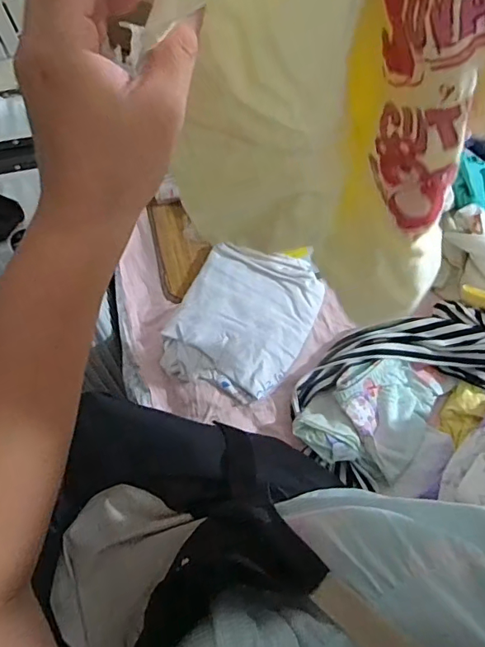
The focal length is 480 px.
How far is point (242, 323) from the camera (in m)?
0.751
